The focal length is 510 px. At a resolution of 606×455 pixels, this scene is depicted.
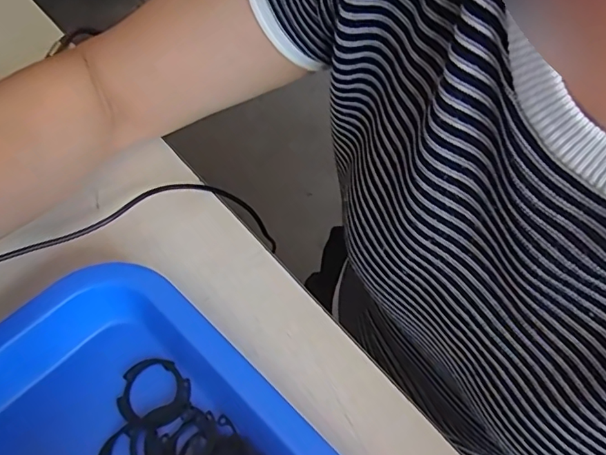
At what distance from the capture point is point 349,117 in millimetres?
282

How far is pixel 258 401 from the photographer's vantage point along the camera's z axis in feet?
0.900

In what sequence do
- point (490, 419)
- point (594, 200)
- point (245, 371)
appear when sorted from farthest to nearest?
point (245, 371), point (490, 419), point (594, 200)

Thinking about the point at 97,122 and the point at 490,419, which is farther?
the point at 97,122

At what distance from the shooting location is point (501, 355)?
0.230m

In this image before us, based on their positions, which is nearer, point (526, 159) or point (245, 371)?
point (526, 159)

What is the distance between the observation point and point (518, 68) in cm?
17.3

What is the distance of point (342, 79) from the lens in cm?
25.7

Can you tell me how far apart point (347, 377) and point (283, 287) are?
2.68 inches

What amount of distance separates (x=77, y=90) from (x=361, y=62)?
17.3 cm

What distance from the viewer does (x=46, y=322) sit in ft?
0.912

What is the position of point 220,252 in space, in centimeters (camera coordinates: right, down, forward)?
(-5.5, 1.7, 33.8)

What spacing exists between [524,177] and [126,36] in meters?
0.251

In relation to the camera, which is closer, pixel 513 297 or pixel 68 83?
pixel 513 297

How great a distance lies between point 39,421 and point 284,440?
0.443 ft

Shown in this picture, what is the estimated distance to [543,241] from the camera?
0.190 meters

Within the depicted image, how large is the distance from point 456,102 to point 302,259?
1.122 meters

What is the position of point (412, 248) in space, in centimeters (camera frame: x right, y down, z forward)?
(5.3, 1.0, 24.8)

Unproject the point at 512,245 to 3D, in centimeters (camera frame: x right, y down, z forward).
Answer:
(8.3, 0.7, 20.2)

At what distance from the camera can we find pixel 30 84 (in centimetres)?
29.5

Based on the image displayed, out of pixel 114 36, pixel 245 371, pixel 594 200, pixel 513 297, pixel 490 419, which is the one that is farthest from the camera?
pixel 114 36

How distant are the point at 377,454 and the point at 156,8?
285 millimetres

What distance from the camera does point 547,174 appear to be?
0.180 m
